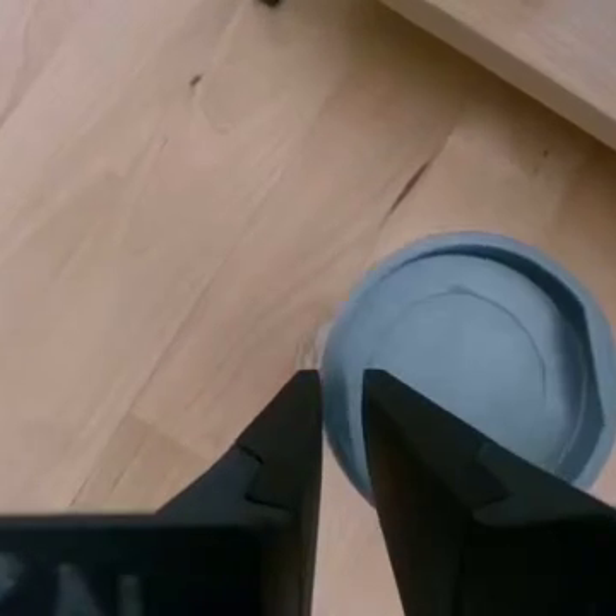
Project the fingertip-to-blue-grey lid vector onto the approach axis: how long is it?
1.6 cm
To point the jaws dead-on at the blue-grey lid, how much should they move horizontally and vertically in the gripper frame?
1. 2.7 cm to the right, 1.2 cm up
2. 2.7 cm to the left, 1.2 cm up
1
